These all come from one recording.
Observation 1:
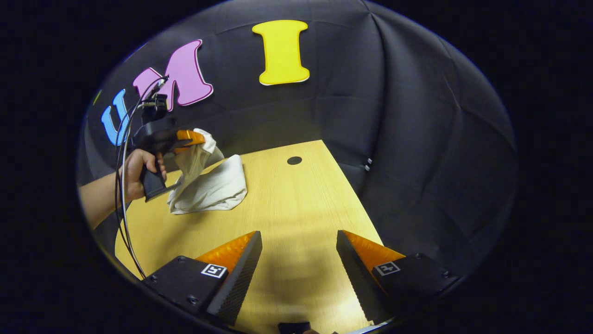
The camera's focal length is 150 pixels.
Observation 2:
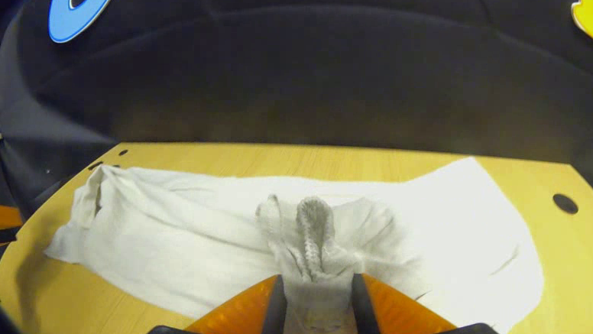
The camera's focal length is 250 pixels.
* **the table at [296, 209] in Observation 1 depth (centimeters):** 36.2
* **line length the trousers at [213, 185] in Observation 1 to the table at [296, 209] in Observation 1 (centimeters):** 28.5
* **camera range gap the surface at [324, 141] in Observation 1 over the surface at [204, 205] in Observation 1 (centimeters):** 29.6
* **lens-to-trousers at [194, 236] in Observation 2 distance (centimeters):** 24.4
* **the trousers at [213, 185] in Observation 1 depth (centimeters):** 42.7
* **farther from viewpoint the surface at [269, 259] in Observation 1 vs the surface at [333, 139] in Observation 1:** surface at [333, 139] in Observation 1
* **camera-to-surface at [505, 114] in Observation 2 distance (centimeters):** 26.3
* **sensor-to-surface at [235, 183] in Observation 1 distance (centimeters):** 43.2
